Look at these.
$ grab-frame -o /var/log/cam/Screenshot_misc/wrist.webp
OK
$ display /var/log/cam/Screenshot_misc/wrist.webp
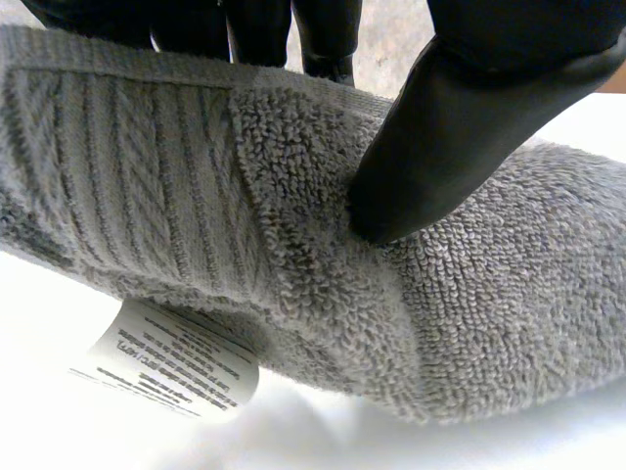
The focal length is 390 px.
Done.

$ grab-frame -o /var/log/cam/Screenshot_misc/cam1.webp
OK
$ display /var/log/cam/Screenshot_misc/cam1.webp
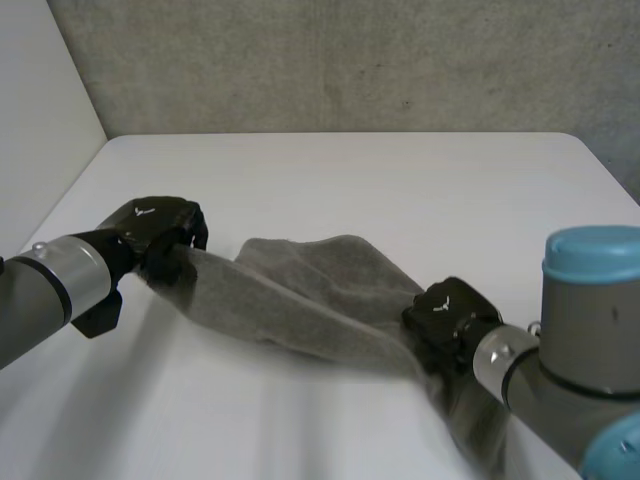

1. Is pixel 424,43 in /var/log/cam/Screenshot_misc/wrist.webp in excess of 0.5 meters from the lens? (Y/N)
Y
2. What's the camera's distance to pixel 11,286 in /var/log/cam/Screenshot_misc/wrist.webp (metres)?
roughly 0.473 meters
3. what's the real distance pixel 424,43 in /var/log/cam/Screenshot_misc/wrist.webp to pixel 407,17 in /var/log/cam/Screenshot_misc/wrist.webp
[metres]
roughly 0.080 meters
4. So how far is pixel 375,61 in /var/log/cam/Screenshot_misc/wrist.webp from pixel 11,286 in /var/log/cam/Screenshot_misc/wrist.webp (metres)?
roughly 0.764 meters
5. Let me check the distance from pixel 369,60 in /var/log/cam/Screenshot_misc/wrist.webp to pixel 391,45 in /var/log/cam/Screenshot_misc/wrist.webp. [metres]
roughly 0.070 meters
